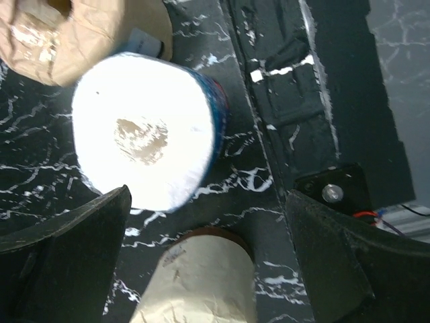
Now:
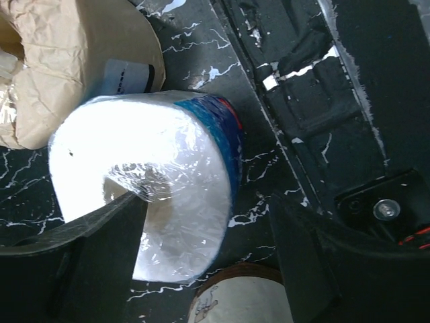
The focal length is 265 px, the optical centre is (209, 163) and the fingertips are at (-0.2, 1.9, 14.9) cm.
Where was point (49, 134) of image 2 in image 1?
[78, 75]
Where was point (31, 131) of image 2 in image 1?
[64, 71]
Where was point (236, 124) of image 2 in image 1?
[225, 105]
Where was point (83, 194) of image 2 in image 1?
[98, 129]
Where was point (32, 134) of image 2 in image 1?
[65, 73]
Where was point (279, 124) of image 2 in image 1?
[259, 112]
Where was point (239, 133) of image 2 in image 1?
[225, 111]
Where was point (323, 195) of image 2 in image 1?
[285, 176]
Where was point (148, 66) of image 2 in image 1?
[161, 42]
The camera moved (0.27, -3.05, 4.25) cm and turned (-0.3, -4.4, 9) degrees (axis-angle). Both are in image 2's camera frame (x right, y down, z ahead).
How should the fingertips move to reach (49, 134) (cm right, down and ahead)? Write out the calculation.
Match in image 1: (78, 75)
Lens distortion: small
Corrected for the turn = (78, 75) rotated by (0.3, 4.4, -9) degrees = (91, 96)
Parallax in x = 91 - 49 = 42 px
Pixels from centre = 91 - 209 = -118 px
Depth = (focal length * move right - pixels from centre * move ahead) / parallax = (265 * 0.27 - (-118) * 4.25) / 42 = (71.55 - (-501.5)) / 42 = 573.05 / 42 = 13.6 cm
Right of the camera = (x - centre x) * depth / focal length = (49 - 209) * 13.6 / 265 = -8.2 cm
Down from the camera = (y - centre y) * depth / focal length = (134 - 163) * 13.6 / 265 = -1.5 cm
From the fingertips = (right, down, depth) - fingertips = (-8.2, -1.5, 13.6) - (-0.2, 1.9, 14.9) = (-8.0, -3.4, -1.3) cm
Would closing now pinch that exact spot? no
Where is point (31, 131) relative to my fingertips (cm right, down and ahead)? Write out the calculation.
Match in image 1: (64, 71)
Lens distortion: small
Corrected for the turn = (64, 71) rotated by (0.3, 4.4, -9) degrees = (77, 94)
Parallax in x = 77 - 31 = 46 px
Pixels from centre = 77 - 209 = -132 px
Depth = (focal length * move right - pixels from centre * move ahead) / parallax = (265 * 0.27 - (-132) * 4.25) / 46 = (71.55 - (-561)) / 46 = 632.55 / 46 = 13.8 cm
Right of the camera ≈ -9.5 cm
Down from the camera ≈ -1.7 cm
From the fingertips = (right, down, depth) - fingertips = (-9.5, -1.7, 13.8) - (-0.2, 1.9, 14.9) = (-9.3, -3.6, -1.1) cm
Would closing now pinch that exact spot? no
